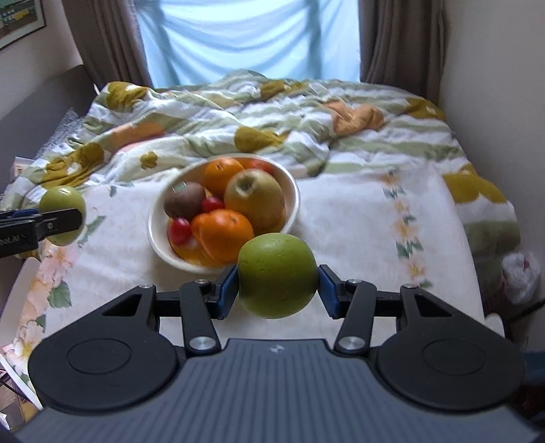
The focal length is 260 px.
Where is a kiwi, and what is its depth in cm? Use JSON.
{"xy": [184, 199], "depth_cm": 30.4}
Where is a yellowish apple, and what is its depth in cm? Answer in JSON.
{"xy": [255, 198], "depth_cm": 27.3}
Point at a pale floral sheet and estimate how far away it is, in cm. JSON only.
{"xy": [358, 222], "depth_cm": 30.9}
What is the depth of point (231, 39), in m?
1.22
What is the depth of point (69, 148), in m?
0.82
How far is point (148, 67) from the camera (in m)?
1.28
